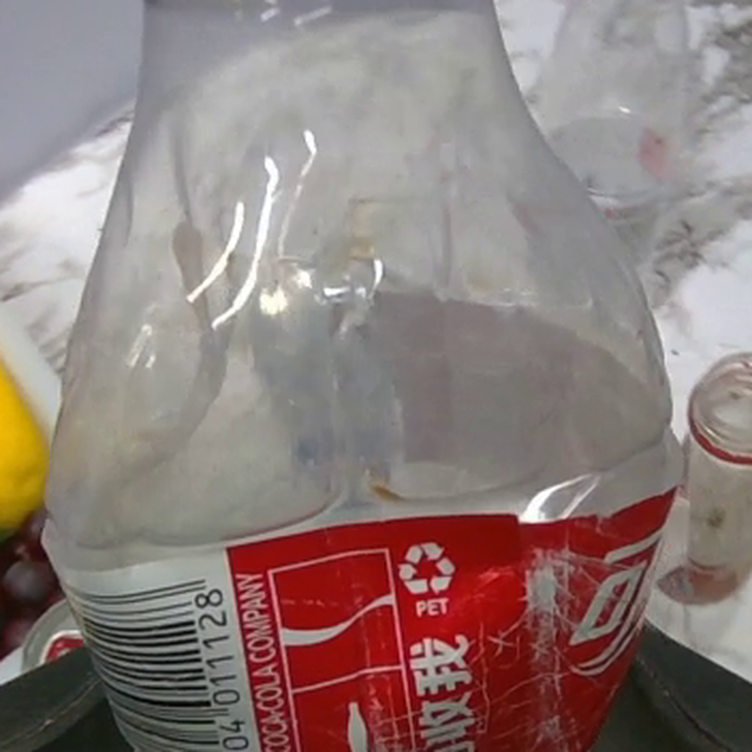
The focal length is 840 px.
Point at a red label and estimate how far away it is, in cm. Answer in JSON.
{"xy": [432, 656], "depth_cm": 7.4}
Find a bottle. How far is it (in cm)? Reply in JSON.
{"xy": [366, 460], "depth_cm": 7.4}
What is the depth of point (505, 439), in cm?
7.6
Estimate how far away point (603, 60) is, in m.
0.590
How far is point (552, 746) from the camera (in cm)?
8.6
